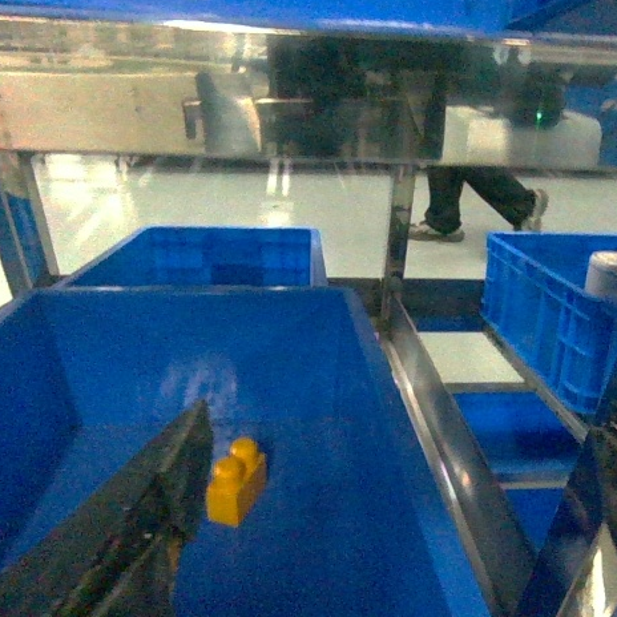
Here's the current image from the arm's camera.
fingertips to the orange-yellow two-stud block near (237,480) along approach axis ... 26.3cm.
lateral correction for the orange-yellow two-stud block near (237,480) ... Left.
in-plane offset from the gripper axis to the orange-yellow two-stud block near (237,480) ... 11.2cm to the left, 30.7cm down.
